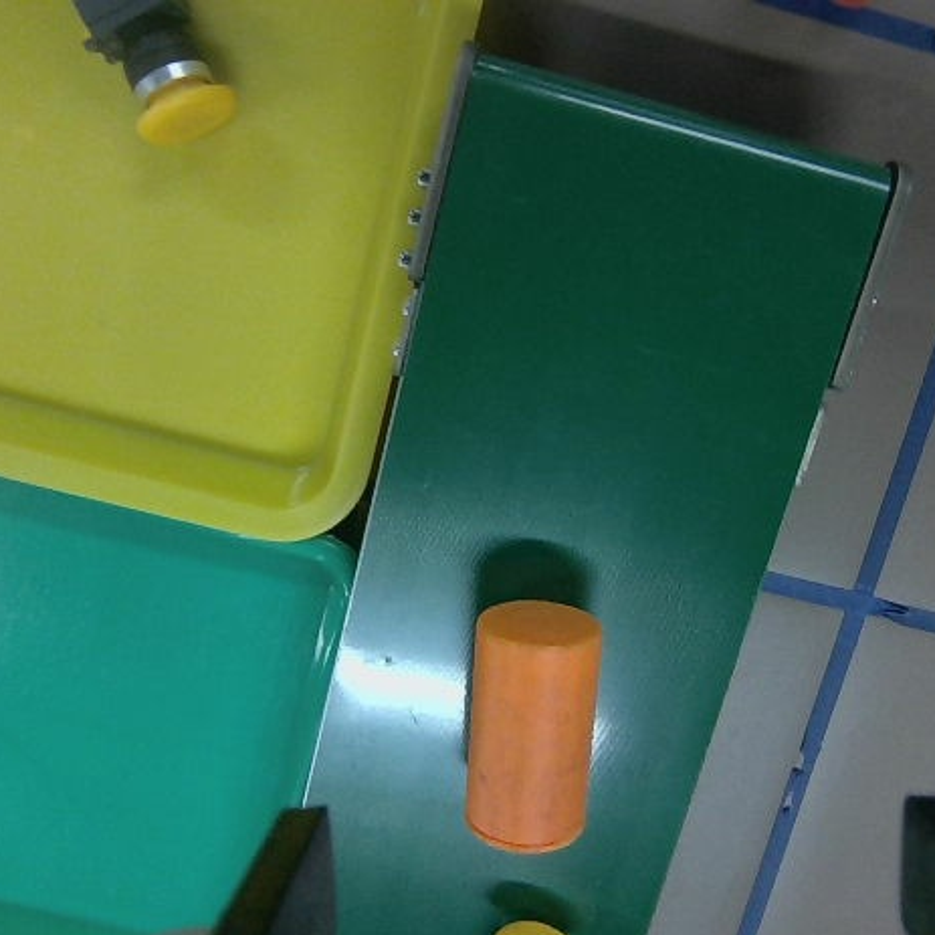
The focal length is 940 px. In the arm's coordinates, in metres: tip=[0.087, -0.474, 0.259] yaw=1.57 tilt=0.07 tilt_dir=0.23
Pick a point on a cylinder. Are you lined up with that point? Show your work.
Cylinder: pixel (534, 685)
Where the gripper would land: (566, 547)
Offset right in the picture ~ -0.013 m
Offset up in the picture ~ -0.043 m
Picture right, in the arm's axes = (cos(yaw), sin(yaw)) = (cos(1.57), sin(1.57)) = (0.001, 1.000)
Picture up, in the arm's axes = (-sin(yaw), cos(yaw)) = (-1.000, 0.001)
Move = offset right * picture right + offset up * picture up = -0.013 * (0.001, 1.000) + (-0.043) * (-1.000, 0.001) = (0.043, -0.013) m
New position = tip + move = (0.087, -0.474) + (0.043, -0.013) = (0.130, -0.487) m
Length of the move = sqrt(0.043**2 + (-0.013)**2) = 0.045 m
Lined up (within 0.02 m)? 0.045 >= 0.02, so no
